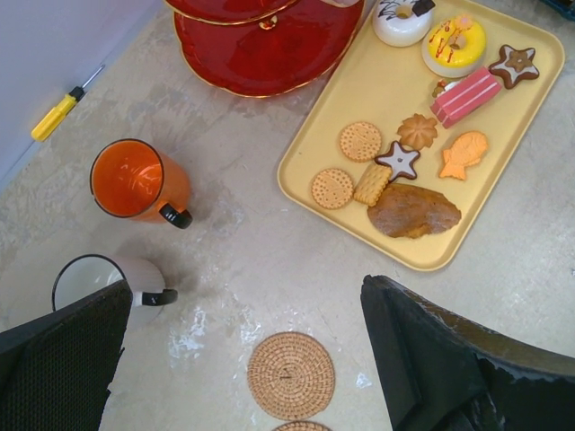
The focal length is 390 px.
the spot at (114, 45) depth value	54 centimetres
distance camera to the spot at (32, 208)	52 centimetres
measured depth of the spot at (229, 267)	47 centimetres
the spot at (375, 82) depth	47 centimetres
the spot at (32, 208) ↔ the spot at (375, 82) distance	49 centimetres
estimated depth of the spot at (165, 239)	48 centimetres
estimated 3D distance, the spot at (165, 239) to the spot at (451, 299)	35 centimetres
